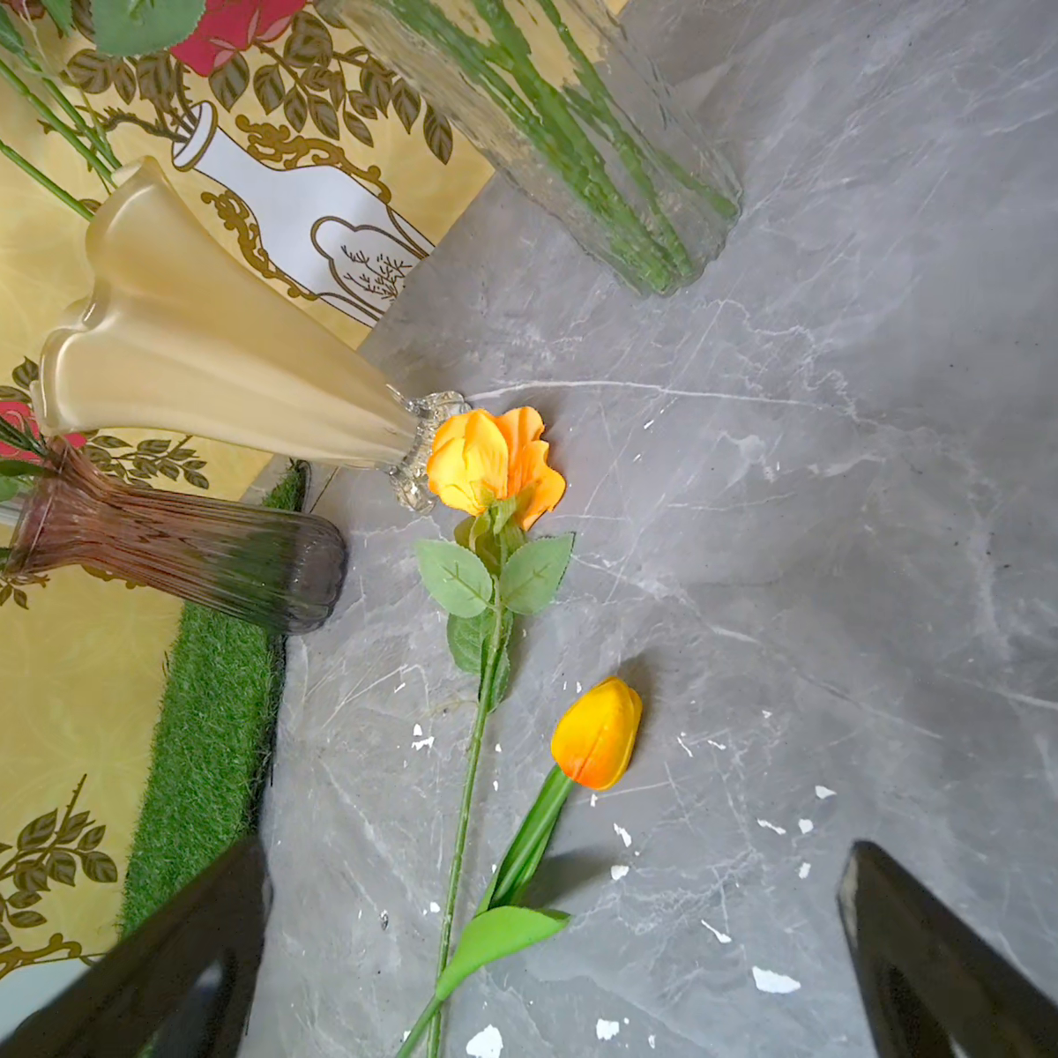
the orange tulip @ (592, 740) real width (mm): 31
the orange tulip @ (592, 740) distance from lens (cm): 25
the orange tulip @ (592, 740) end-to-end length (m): 0.04
